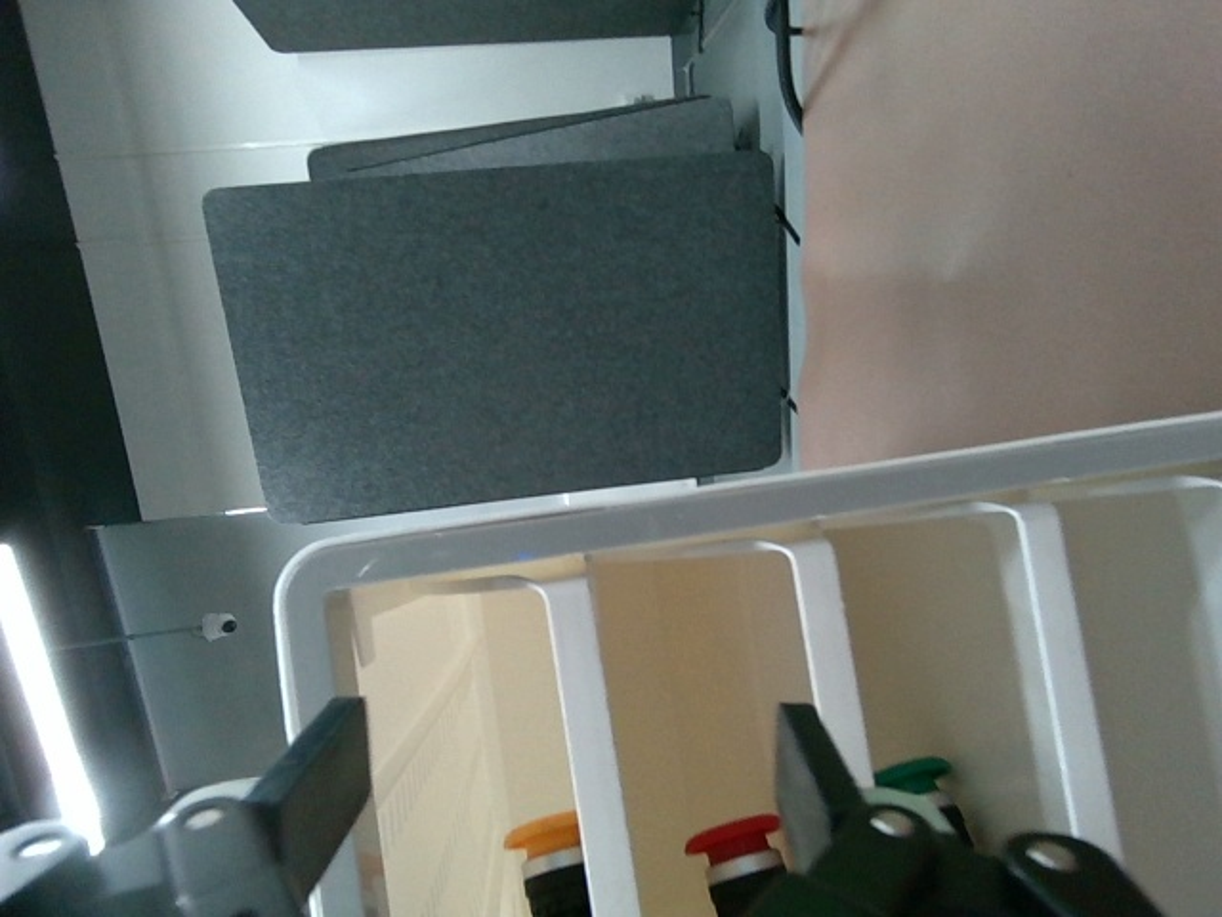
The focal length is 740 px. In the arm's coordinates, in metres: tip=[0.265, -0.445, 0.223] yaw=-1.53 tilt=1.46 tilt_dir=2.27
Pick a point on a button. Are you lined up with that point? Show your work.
Button: at (543, 833)
Going straight down, the gripper lands: right of the picture
Offset right in the picture: about -0.027 m
Offset up in the picture: about -0.114 m
Picture right, in the arm's axes = (cos(yaw), sin(yaw)) = (cos(-1.53), sin(-1.53)) = (0.041, -0.999)
Picture up, in the arm's axes = (-sin(yaw), cos(yaw)) = (0.999, 0.041)
Move = offset right * picture right + offset up * picture up = -0.027 * (0.041, -0.999) + (-0.114) * (0.999, 0.041) = (-0.115, 0.022) m
Target = tip + move = (0.265, -0.445) + (-0.115, 0.022) = (0.150, -0.423) m
Length of the move = sqrt((-0.115)^2 + 0.022^2) = 0.117 m
Lined up (within 0.02 m)? 0.117 >= 0.02, so no
